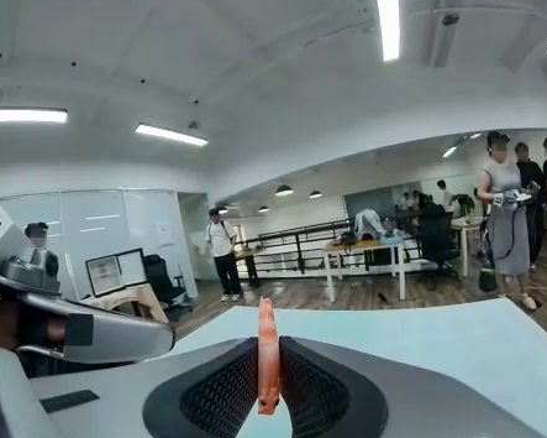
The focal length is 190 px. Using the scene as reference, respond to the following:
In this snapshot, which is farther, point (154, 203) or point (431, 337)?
point (154, 203)

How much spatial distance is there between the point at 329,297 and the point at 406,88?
347.9 cm

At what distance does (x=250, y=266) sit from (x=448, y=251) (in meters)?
3.127

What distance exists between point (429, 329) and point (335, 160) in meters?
3.025

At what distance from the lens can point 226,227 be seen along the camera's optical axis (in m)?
3.207

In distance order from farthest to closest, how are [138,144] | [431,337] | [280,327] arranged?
[138,144]
[280,327]
[431,337]

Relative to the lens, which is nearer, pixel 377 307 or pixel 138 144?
pixel 377 307

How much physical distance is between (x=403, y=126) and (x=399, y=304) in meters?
2.597

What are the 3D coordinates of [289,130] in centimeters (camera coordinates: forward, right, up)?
(330.5, 28.6, 161.9)

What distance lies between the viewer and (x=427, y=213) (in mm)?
2294

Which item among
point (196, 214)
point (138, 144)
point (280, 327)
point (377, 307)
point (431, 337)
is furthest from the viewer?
point (196, 214)

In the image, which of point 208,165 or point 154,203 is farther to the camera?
point 208,165

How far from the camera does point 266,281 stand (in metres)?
3.672

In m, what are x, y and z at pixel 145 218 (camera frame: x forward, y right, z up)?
(2.872, -2.201, 0.058)

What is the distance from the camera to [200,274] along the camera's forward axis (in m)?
4.186

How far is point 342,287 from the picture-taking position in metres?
2.504

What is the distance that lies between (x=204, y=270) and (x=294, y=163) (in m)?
3.083

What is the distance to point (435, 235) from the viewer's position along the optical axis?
212.2cm

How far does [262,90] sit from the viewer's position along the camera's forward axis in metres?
3.014

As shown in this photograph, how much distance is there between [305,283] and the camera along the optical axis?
302.4 cm

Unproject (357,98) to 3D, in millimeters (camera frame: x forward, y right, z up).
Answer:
(2714, 1355, 2019)

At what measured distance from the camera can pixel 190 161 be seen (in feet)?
12.698

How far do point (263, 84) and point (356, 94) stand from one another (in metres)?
1.528
